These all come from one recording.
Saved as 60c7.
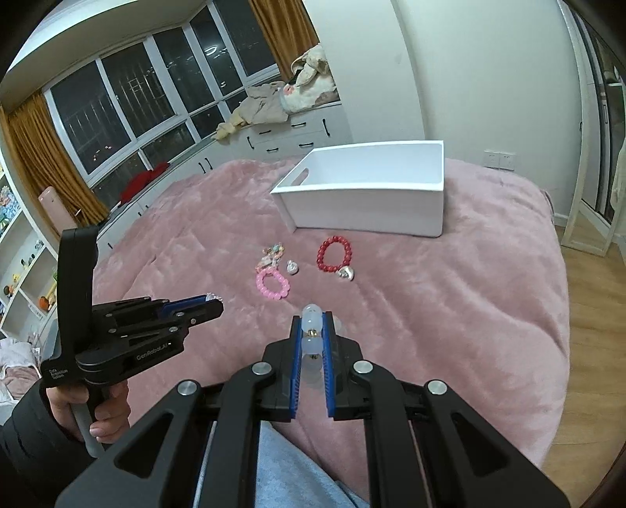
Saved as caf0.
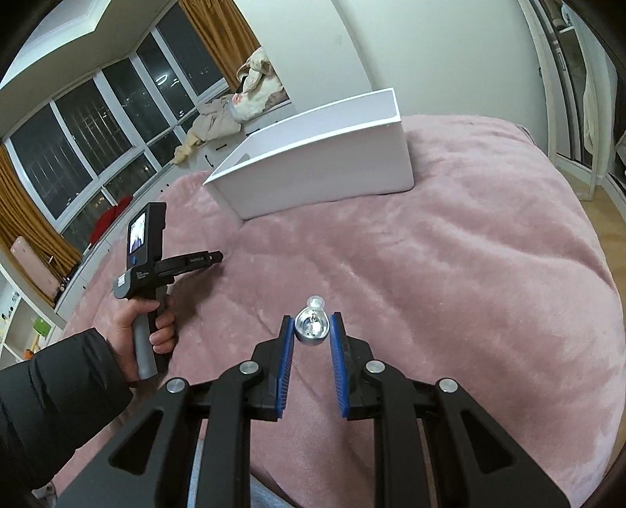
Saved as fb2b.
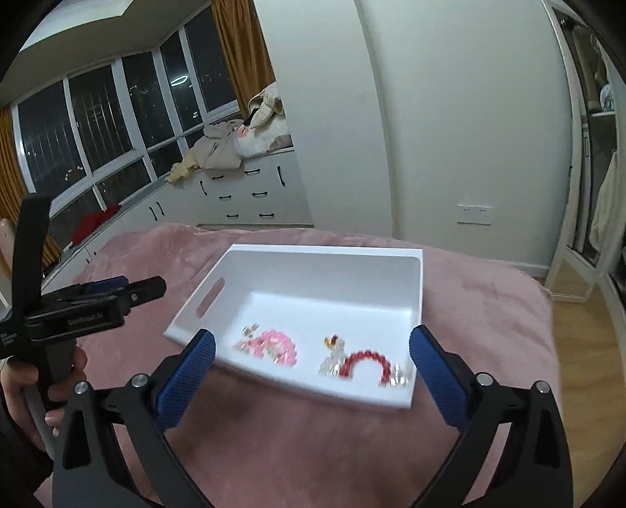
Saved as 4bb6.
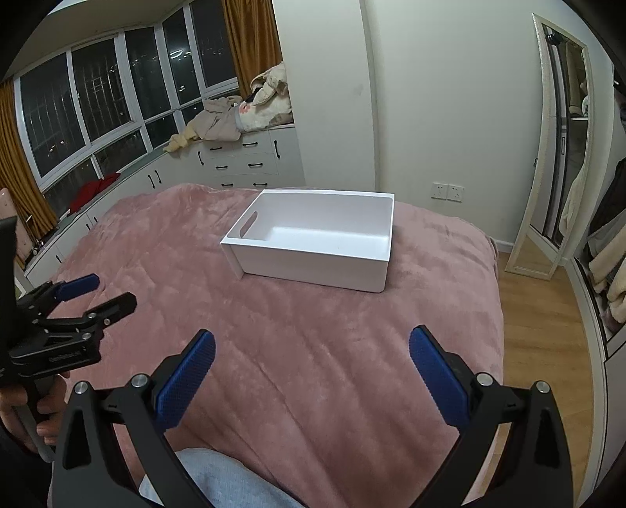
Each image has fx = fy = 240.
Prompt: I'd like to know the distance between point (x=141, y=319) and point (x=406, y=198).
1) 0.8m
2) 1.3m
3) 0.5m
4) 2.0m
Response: 2) 1.3m

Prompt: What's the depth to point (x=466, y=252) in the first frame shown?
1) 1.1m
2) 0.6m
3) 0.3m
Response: 3) 0.3m

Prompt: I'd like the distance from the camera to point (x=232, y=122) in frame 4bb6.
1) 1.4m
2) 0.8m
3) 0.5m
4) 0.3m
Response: 1) 1.4m

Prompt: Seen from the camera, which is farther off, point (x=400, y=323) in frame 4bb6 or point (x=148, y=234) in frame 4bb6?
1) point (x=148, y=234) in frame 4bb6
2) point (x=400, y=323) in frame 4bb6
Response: 1) point (x=148, y=234) in frame 4bb6

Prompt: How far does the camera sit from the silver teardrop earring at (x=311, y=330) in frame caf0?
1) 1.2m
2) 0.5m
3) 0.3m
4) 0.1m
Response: 4) 0.1m

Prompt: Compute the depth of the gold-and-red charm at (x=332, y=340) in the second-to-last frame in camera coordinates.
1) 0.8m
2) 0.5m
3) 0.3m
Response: 3) 0.3m

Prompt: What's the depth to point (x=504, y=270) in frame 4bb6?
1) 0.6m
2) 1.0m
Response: 2) 1.0m

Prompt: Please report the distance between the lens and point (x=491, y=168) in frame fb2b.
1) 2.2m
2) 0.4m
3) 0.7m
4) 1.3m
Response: 3) 0.7m

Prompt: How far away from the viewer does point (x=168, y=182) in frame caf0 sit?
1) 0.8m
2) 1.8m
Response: 2) 1.8m

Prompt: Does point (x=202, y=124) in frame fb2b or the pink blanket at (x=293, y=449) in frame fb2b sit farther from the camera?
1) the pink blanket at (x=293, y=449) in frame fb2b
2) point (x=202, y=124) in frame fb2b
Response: 2) point (x=202, y=124) in frame fb2b

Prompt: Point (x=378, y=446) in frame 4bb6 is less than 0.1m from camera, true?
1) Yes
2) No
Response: 2) No

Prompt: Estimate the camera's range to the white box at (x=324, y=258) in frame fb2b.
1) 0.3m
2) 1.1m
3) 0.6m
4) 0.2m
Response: 1) 0.3m

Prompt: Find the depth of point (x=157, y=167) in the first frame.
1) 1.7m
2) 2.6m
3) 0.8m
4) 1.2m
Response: 1) 1.7m

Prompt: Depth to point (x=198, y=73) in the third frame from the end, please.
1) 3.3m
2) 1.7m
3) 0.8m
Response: 2) 1.7m

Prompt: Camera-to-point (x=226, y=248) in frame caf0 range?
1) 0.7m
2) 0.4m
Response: 2) 0.4m

